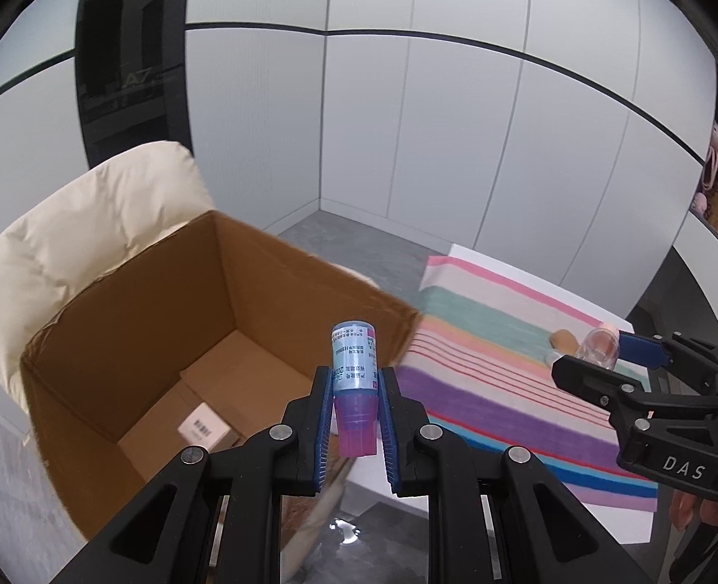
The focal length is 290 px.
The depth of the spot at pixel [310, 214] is 5.3 ft.
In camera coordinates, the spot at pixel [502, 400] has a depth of 1.2 ft.
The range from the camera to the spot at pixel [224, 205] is 3.4 ft.
